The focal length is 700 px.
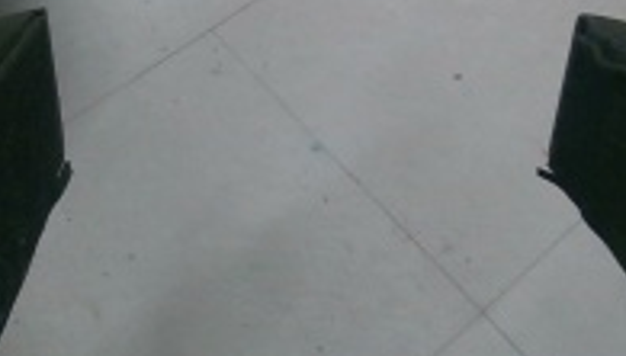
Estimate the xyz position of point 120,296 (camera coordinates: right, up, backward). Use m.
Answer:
(-0.040, -0.025, -0.144)

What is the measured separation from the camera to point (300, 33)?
0.570 feet

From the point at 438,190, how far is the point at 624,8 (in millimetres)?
73

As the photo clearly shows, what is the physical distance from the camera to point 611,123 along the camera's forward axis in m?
0.094

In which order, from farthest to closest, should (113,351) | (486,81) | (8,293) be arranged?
(486,81) > (113,351) > (8,293)

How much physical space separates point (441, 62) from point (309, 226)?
54 millimetres

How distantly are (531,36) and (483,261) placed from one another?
0.200 feet

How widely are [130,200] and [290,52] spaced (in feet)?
0.175

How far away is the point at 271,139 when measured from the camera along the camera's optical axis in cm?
16.1

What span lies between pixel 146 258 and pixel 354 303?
45mm

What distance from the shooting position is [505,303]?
0.147 m

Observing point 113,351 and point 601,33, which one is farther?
point 113,351

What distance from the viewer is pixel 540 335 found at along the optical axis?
0.145 metres

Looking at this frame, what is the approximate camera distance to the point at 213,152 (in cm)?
15.9

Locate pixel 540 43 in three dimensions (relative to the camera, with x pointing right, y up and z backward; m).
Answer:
(0.056, 0.034, -0.174)

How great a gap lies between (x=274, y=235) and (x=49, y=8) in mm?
86

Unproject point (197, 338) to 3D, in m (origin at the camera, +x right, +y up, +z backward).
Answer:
(-0.024, -0.032, -0.142)

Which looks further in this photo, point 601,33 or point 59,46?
point 59,46

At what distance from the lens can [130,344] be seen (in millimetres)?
140

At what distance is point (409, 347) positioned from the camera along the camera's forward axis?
143 mm

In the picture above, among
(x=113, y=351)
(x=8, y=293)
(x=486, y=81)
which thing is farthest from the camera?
(x=486, y=81)

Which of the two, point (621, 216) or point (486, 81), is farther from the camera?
point (486, 81)

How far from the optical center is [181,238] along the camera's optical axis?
0.150 metres
